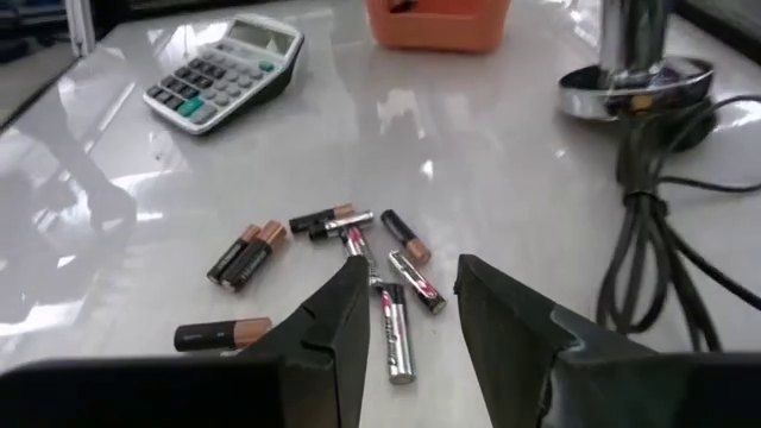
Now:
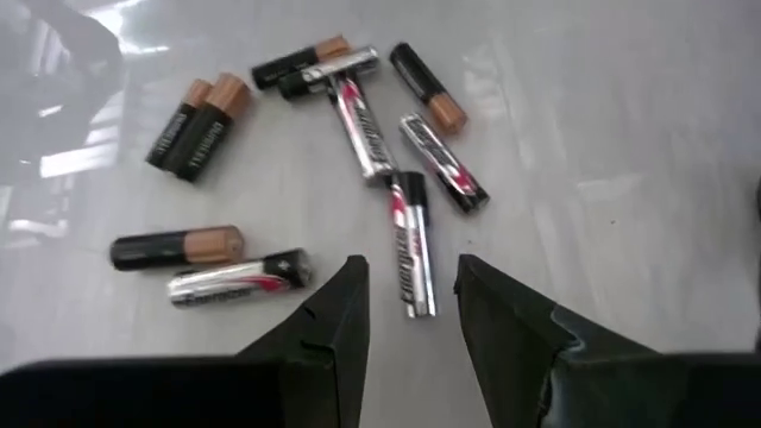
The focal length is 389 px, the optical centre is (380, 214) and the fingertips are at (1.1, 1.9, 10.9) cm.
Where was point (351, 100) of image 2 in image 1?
[356, 240]
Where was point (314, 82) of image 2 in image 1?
[331, 230]
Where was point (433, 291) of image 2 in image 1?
[410, 360]
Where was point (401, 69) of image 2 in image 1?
[388, 224]
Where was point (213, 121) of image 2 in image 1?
[260, 250]
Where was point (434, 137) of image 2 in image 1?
[409, 264]
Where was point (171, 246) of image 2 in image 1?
[224, 329]
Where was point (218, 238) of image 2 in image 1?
[260, 323]
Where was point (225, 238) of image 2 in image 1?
[264, 325]
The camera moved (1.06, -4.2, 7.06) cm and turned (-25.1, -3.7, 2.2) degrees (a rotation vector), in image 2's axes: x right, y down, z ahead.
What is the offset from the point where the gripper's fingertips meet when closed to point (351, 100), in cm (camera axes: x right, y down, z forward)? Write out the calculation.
Match in image 1: (356, 240)
Lens distortion: small
Without the rotation = (356, 240) rotated by (25.1, 3.7, -2.2) degrees = (378, 63)
Parallax in y = 63 − 100 = -37 px
Pixels from centre = 63 − 214 = -151 px
Depth = (focal length × move down − pixels from centre × move ahead) / parallax = (389 × (-4.2) − (-151) × 7.06) / (-37) = (-1633.8 − (-1066.06)) / (-37) = -567.74 / (-37) = 15.3 cm
Right of the camera = (x − centre x) × depth / focal length = (351 − 380) × 15.3 / 389 = -1.1 cm
Down from the camera = (y − centre y) × depth / focal length = (100 − 214) × 15.3 / 389 = -4.5 cm
From the fingertips = (right, down, depth) − fingertips = (-1.1, -4.5, 15.3) − (1.1, 1.9, 10.9) = (-2.2, -6.4, 4.4) cm
Between the fingers? no
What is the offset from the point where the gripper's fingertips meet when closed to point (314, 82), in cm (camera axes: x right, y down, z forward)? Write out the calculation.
Match in image 1: (331, 230)
Lens distortion: small
Without the rotation = (331, 230) rotated by (25.1, 3.7, -2.2) degrees = (351, 53)
Parallax in x = 351 − 314 = 37 px
Pixels from centre = 351 − 380 = -29 px
Depth = (focal length × move right − pixels from centre × move ahead) / parallax = (389 × 1.06 − (-29) × 7.06) / 37 = (412.34 − (-204.74)) / 37 = 617.08 / 37 = 16.7 cm
Right of the camera = (x − centre x) × depth / focal length = (314 − 380) × 16.7 / 389 = -2.8 cm
Down from the camera = (y − centre y) × depth / focal length = (82 − 214) × 16.7 / 389 = -5.7 cm
From the fingertips = (right, down, depth) − fingertips = (-2.8, -5.7, 16.7) − (1.1, 1.9, 10.9) = (-3.9, -7.6, 5.8) cm
Between the fingers? no
